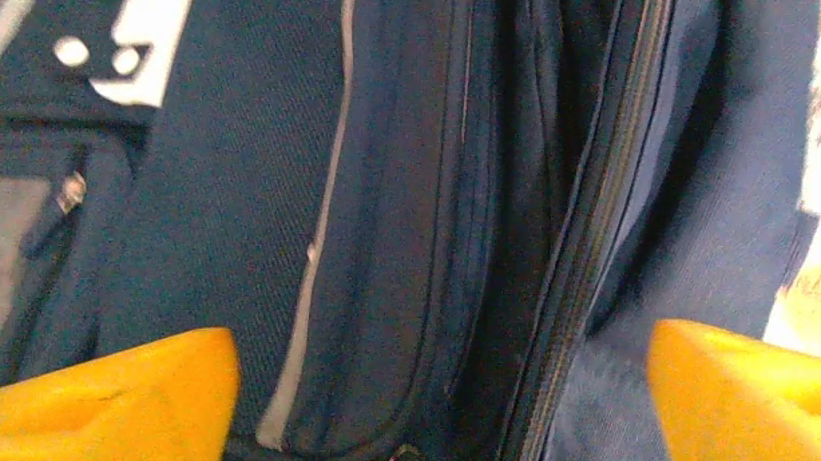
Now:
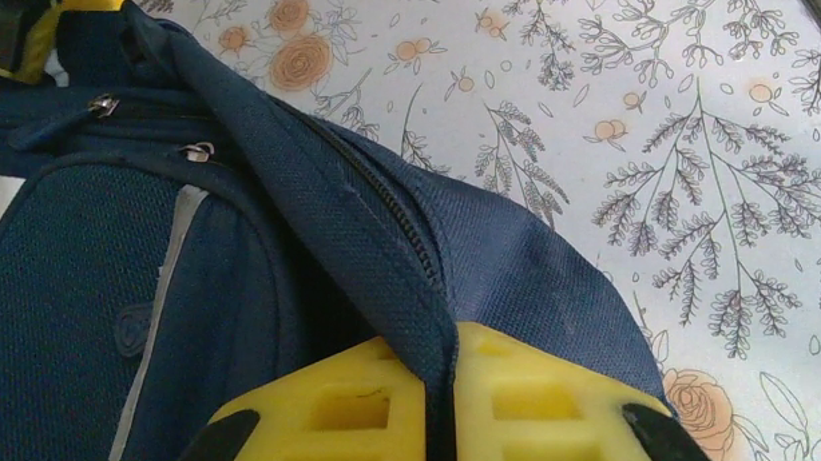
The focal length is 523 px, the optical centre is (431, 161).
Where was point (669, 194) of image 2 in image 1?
out of view
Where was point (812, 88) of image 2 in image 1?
out of view
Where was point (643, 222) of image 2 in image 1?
out of view
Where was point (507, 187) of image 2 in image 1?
hidden
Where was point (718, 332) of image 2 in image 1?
out of view
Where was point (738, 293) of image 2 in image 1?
out of view
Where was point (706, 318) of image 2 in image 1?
out of view
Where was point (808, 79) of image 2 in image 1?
out of view
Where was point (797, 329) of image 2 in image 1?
out of view
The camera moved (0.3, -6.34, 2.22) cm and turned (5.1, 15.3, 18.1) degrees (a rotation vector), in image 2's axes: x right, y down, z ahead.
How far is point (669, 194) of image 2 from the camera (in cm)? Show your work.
Same point in image 1: out of view, so can't triangulate
Estimated depth ~ 22.3 cm
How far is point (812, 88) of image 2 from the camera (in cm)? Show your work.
Same point in image 1: out of view, so can't triangulate
Estimated depth ~ 22.6 cm
